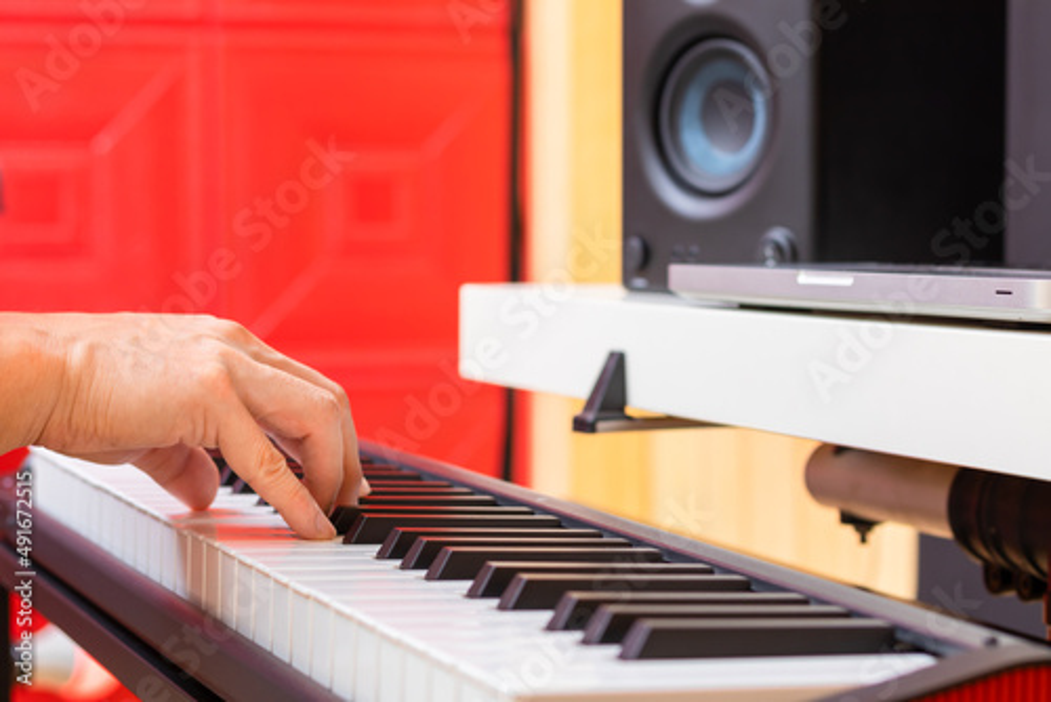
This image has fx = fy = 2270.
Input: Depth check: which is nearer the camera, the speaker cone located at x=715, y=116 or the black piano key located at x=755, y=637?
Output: The black piano key
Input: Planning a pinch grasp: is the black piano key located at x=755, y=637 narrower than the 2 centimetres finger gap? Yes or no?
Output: Yes
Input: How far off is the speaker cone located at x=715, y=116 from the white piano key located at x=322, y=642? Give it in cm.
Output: 67.6 centimetres
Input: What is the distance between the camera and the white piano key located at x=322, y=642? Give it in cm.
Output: 68.7 centimetres
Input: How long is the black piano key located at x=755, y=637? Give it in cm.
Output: 7.6 centimetres
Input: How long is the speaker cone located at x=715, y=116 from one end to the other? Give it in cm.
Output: 8.9 centimetres
